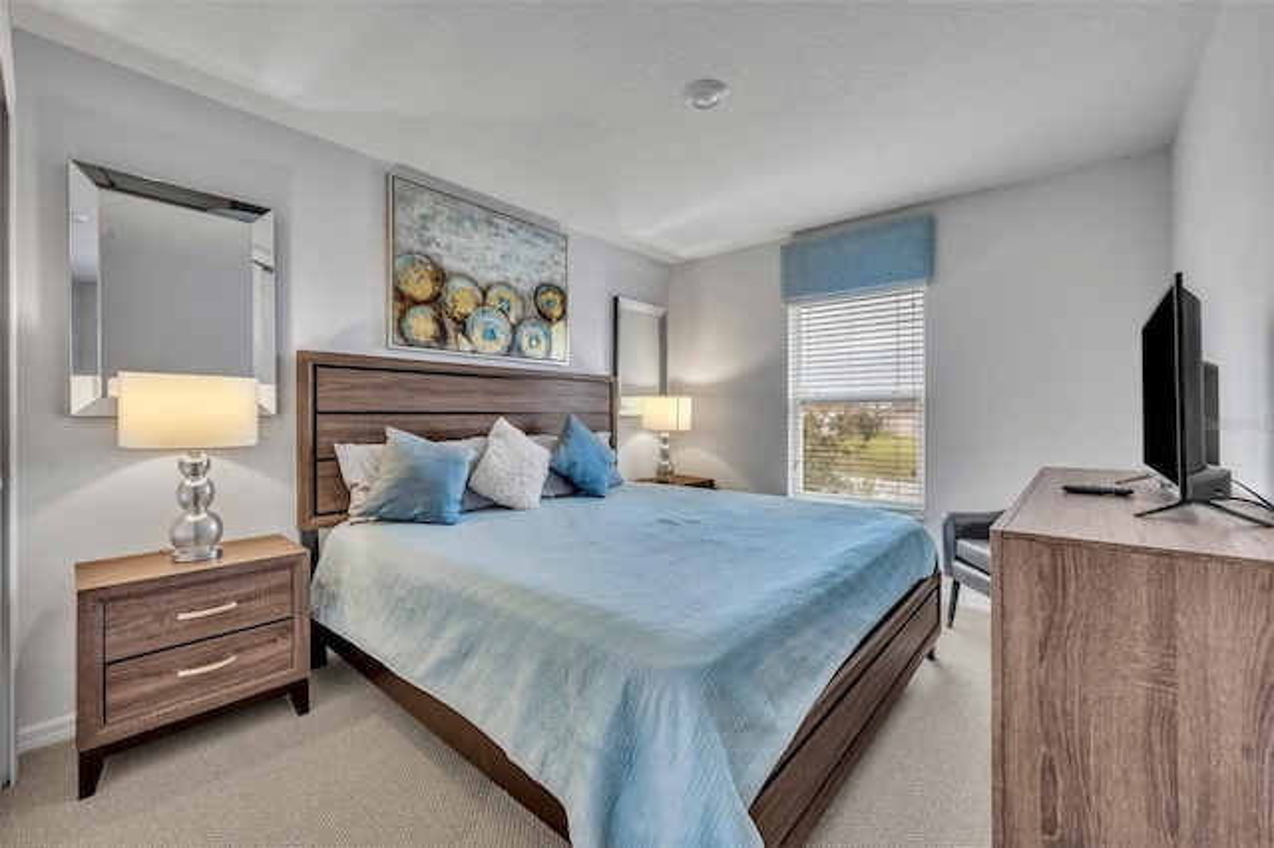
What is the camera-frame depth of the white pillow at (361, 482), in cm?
265.6
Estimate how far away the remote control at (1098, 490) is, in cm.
163.3
